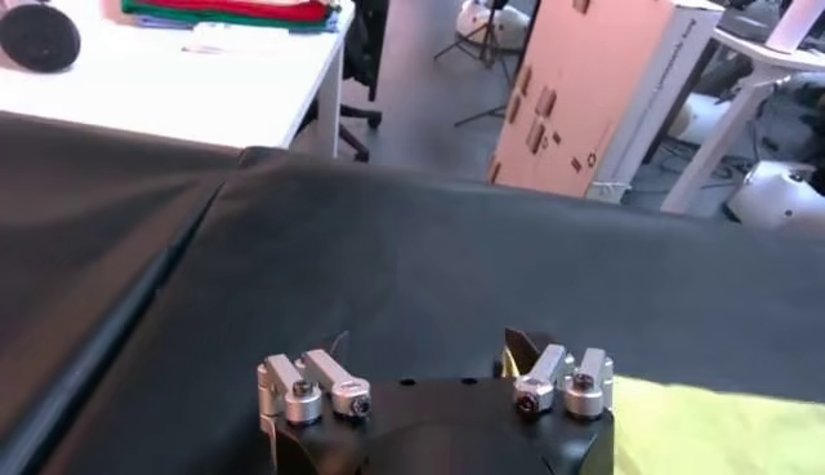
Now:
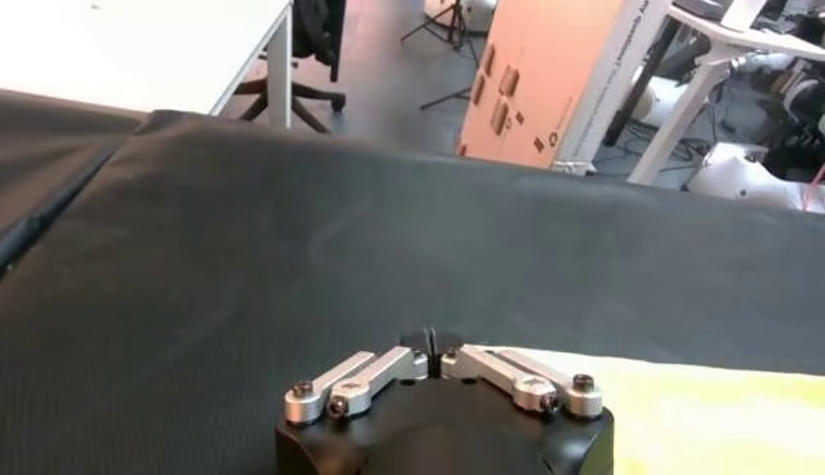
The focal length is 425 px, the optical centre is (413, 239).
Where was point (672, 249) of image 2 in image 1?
[727, 281]
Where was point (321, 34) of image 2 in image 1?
[362, 56]
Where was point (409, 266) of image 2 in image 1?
[485, 295]
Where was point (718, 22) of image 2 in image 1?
[763, 44]
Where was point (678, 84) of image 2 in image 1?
[718, 102]
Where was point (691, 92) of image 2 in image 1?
[733, 113]
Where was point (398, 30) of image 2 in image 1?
[431, 48]
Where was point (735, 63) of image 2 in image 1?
[779, 82]
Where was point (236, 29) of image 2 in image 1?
[305, 65]
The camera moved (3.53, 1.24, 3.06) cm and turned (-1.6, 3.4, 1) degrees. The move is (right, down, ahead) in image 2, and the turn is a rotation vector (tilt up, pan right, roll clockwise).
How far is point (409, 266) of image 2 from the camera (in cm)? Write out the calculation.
Match in image 1: (485, 295)
Lens distortion: small
Without the rotation = (485, 295) rotated by (1.6, -3.4, -1) degrees = (460, 282)
Disparity in x = 460 - 409 = 51 px
Pixels from centre = 460 - 413 = 47 px
Depth = (focal length × move right - pixels from centre × move ahead) / disparity = (425 × 3.53 - 47 × 3.06) / 51 = (1500.25 - 143.82) / 51 = 1356.43 / 51 = 26.6 cm
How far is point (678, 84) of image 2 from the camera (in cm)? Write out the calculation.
Match in image 1: (718, 102)
Lens distortion: small
Without the rotation = (718, 102) rotated by (1.6, -3.4, -1) degrees = (681, 90)
Disparity in y = 90 - 84 = 6 px, too small to triangulate
Depth ≈ 239.1 cm
